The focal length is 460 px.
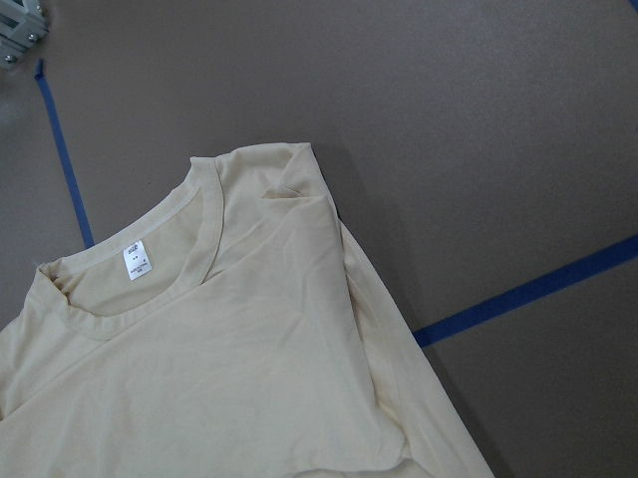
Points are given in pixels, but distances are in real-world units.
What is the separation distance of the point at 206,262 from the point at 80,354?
0.140m

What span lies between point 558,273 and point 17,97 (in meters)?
0.476

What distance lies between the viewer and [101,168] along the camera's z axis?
1.245 feet

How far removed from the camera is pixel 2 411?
395 millimetres

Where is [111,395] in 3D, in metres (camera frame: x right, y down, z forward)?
(-0.157, 0.119, 0.345)

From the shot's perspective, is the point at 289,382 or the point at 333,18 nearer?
the point at 289,382

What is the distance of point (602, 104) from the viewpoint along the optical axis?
240 mm

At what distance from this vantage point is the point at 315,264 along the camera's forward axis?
0.266 meters

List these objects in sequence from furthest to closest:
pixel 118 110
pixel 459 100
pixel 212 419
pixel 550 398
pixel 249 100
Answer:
pixel 118 110 > pixel 249 100 > pixel 212 419 > pixel 459 100 > pixel 550 398

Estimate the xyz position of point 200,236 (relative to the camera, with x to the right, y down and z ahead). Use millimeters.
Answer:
(-85, -1, 328)

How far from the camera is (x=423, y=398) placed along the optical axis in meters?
0.250

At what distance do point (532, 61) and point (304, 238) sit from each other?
6.36 inches

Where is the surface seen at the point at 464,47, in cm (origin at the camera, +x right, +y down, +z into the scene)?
(8.5, -11.2, 27.1)

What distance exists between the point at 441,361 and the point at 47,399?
316 millimetres

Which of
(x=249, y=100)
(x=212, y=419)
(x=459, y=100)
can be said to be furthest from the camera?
(x=249, y=100)

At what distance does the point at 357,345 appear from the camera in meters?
0.256

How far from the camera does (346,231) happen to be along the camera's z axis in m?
0.281

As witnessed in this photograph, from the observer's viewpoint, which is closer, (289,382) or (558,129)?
(558,129)

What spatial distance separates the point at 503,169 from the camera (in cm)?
25.6

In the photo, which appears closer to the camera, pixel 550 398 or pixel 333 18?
pixel 550 398

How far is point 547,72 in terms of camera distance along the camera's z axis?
9.91 inches

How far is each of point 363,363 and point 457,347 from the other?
0.053m

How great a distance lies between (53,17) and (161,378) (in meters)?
0.343
